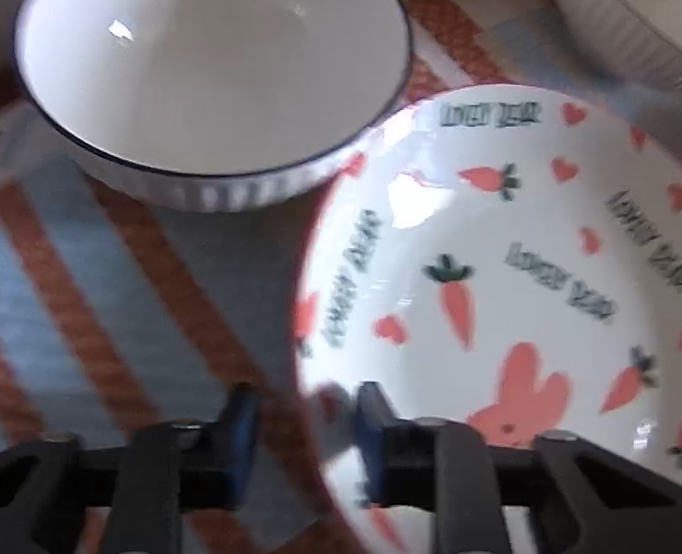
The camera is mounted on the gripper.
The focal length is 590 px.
**Question:** Taking 30 centimetres as the threshold, is point (161,297) beyond it from the camera? Answer yes or no.
**Answer:** no

**Question:** Taking 3.9 centimetres as the threshold, is point (592,530) beyond it from the camera? Answer yes or no.
**Answer:** yes

**Question:** Taking 4 centimetres as the threshold, is point (655,546) beyond it from the camera? Answer yes or no.
**Answer:** yes

